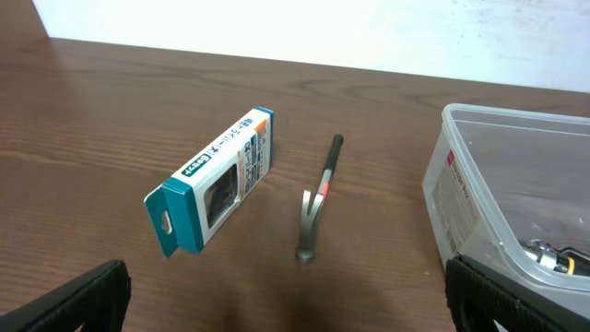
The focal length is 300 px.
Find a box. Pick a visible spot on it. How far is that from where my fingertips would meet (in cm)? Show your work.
Where the fingertips would meet: at (294, 272), depth ≈ 9.5 cm
Box: at (191, 204), depth ≈ 22.4 cm
Forward = object depth - fingertip depth = 22.4 - 9.5 = 12.9 cm
Right of the fingertips ≈ -7.8 cm
Down from the fingertips ≈ -0.6 cm
Total distance = √(forward² + right² + down²) = √(12.9² + (-7.8)² + (-0.6)²) = 15.1 cm
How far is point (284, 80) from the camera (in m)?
0.532
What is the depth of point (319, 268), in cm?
26.1
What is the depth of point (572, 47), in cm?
52.6
